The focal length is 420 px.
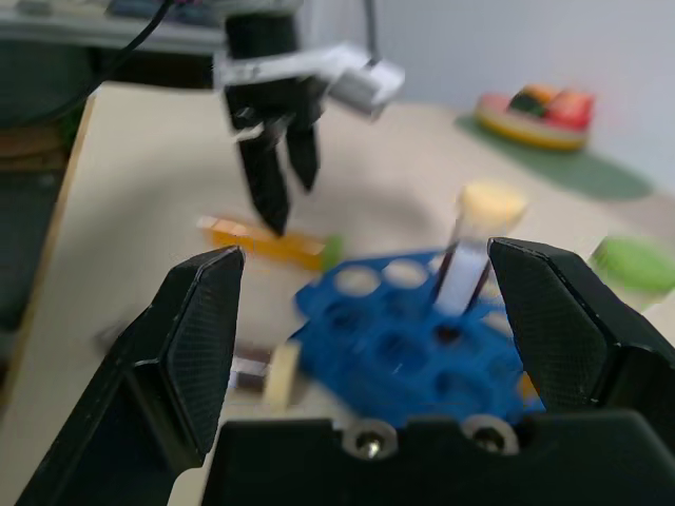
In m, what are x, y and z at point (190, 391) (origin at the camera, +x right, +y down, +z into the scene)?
(-0.023, 0.023, 0.067)

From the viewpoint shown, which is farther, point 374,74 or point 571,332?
point 374,74

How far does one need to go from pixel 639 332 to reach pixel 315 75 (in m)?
0.229

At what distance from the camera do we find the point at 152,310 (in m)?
0.068

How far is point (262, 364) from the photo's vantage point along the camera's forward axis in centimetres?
21.1

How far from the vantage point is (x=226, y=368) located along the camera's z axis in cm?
8.6

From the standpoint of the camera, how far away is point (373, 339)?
21.5 centimetres

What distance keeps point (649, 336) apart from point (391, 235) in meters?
0.312

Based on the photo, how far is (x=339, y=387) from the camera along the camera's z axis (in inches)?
9.05

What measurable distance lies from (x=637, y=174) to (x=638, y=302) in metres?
0.589

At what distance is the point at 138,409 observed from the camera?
0.199 feet

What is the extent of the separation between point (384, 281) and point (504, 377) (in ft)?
0.280

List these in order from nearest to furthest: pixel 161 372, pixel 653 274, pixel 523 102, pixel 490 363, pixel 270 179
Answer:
pixel 161 372 < pixel 653 274 < pixel 490 363 < pixel 270 179 < pixel 523 102

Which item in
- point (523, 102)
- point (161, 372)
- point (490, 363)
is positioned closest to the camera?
point (161, 372)

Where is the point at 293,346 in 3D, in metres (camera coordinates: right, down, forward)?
(-0.020, 0.049, 0.217)

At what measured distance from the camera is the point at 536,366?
0.082 metres

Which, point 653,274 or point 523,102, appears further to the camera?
point 523,102

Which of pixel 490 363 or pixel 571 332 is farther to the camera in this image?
pixel 490 363

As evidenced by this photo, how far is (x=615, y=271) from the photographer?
7.36 inches

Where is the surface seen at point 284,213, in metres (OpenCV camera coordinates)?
(-0.034, -0.027, 0.292)

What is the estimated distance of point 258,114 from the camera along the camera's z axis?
264 mm

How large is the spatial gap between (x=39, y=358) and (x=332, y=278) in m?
0.166

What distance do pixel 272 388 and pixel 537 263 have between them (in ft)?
0.510
